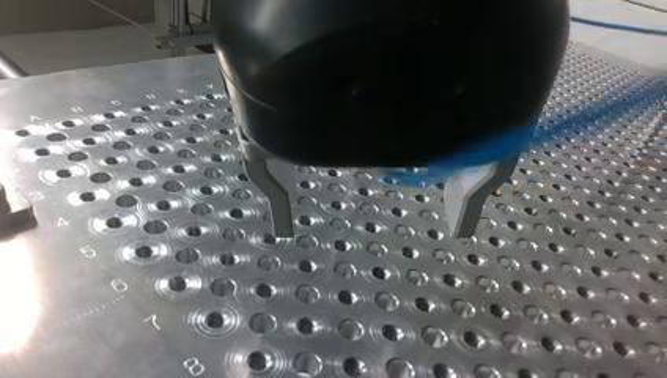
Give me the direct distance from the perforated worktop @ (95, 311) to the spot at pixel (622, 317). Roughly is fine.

Approximately 7 inches.

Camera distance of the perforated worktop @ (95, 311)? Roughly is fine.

That's 6 inches.

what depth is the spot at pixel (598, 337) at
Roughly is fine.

The camera is 7 inches from the spot at pixel (598, 337).

